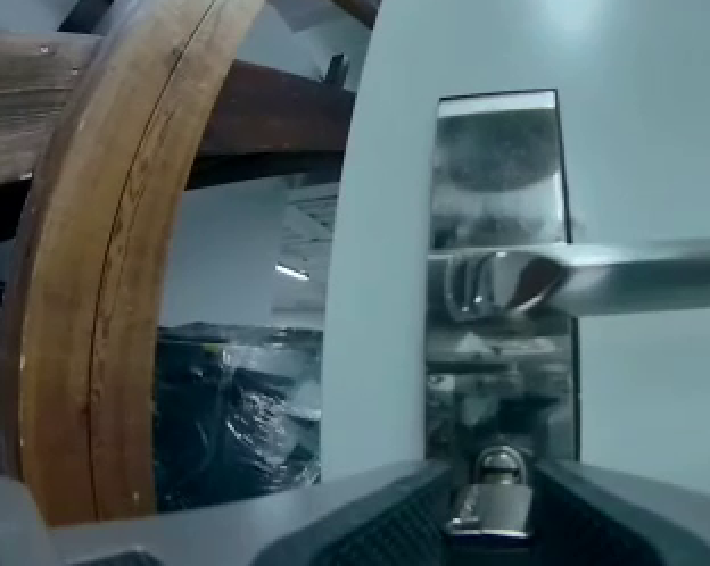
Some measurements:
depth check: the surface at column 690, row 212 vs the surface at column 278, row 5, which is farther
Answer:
surface at column 278, row 5
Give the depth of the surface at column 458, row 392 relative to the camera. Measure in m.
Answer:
0.128
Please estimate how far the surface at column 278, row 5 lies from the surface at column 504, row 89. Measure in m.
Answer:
3.252
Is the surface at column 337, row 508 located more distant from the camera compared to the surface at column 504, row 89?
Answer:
no
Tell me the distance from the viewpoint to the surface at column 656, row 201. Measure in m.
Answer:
0.106
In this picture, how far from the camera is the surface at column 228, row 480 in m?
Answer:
0.724
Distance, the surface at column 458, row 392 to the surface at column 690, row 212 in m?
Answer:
0.129
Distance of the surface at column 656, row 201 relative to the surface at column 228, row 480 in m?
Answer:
0.873
